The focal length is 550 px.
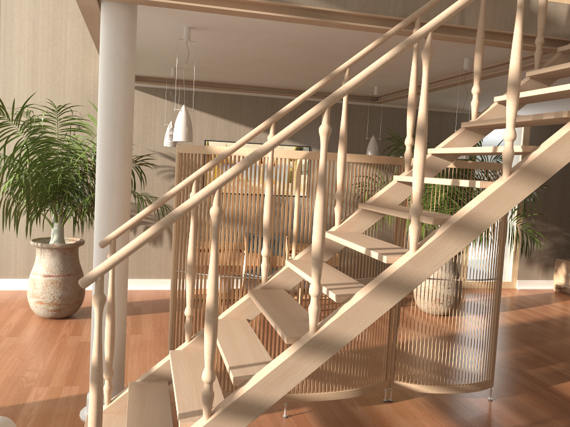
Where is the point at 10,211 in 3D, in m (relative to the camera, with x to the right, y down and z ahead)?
(-2.47, -0.02, 4.92)

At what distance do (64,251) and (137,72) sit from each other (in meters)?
2.14

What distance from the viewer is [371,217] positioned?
3.24m

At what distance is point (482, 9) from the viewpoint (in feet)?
10.9

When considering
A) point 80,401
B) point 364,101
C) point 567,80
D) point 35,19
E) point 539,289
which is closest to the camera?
point 80,401

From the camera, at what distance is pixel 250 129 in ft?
21.8

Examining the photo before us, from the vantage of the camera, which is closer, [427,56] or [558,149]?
[427,56]

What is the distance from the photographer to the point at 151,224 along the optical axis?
6.47 meters

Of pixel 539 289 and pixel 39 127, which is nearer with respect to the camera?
pixel 39 127

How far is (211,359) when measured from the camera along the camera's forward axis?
2140 millimetres

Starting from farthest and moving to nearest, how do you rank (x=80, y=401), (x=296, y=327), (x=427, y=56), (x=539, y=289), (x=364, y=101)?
1. (x=539, y=289)
2. (x=364, y=101)
3. (x=80, y=401)
4. (x=296, y=327)
5. (x=427, y=56)

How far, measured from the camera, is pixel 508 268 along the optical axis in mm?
7770

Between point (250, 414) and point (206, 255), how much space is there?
4.31 ft

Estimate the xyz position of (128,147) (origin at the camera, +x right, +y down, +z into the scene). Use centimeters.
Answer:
(-90, -38, 315)

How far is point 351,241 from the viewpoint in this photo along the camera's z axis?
9.12ft

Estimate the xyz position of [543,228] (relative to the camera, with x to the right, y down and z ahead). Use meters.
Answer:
(3.65, 0.22, 7.84)

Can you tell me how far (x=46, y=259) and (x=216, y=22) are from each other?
2780 mm

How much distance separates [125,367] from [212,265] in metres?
2.35

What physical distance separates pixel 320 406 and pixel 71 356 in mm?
1970

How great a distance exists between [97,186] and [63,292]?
7.49 feet

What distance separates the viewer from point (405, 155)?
3.28m

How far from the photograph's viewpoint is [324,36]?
154 inches

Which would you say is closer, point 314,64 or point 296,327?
point 296,327
